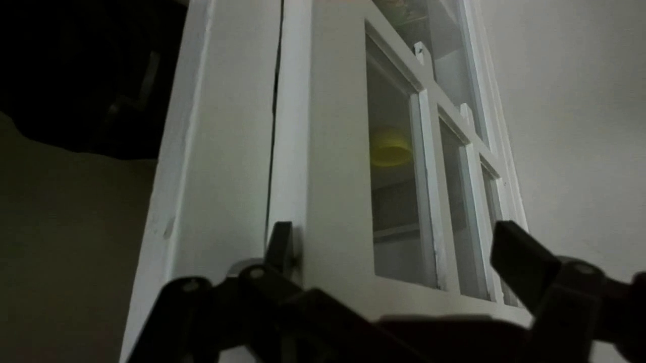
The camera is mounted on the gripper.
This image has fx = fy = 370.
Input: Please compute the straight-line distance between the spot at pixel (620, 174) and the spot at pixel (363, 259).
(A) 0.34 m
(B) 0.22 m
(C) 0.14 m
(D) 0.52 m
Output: (D) 0.52 m
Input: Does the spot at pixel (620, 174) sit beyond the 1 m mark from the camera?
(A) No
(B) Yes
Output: (A) No
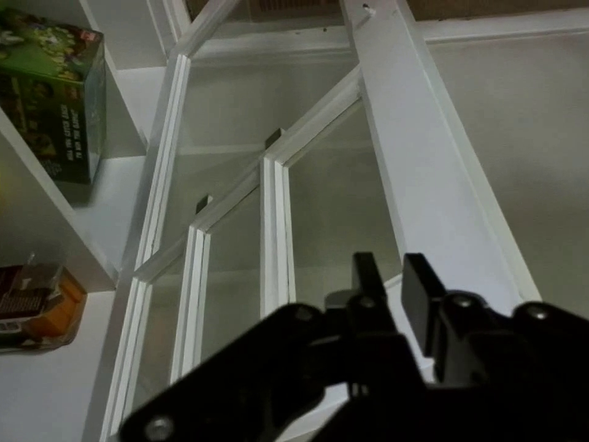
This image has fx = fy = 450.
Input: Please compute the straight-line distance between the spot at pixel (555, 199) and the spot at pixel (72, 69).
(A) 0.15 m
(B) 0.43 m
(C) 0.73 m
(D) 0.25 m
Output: (C) 0.73 m
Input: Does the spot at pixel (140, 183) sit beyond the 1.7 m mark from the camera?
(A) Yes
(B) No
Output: (B) No
